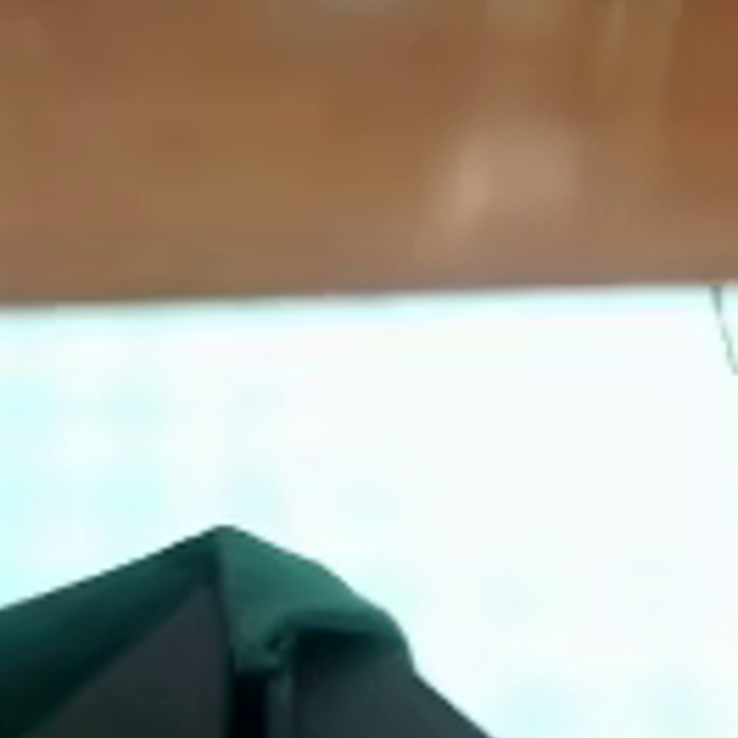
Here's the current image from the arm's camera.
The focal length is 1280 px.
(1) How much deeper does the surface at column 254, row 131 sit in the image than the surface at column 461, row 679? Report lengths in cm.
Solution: 27.3 centimetres.
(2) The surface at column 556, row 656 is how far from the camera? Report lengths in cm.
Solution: 73.2 centimetres.
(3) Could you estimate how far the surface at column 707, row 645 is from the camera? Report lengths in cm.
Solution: 74.4 centimetres.
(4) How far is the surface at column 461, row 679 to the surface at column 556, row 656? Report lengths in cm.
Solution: 5.6 centimetres.
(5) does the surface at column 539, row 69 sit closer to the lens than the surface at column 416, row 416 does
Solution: No.
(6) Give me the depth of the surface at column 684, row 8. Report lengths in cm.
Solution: 110.2 centimetres.
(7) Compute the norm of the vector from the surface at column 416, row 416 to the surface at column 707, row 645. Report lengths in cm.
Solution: 22.0 centimetres.
